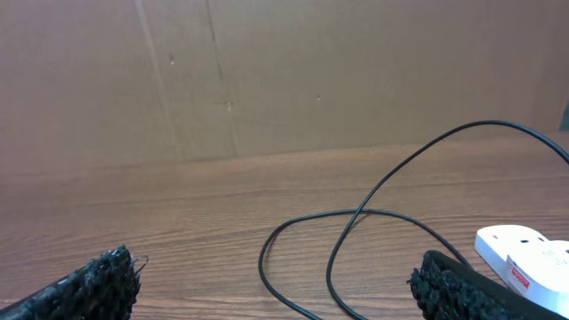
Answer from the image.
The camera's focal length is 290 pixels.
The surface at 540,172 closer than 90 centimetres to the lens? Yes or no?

Yes.

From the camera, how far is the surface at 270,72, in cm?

Roughly 57.6 centimetres.

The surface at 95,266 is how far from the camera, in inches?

Roughly 2.9 inches.

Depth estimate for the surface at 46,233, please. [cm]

Roughly 47.4 centimetres.

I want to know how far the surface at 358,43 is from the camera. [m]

Roughly 0.537 metres.

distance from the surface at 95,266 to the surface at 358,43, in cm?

Roughly 55.7 centimetres.

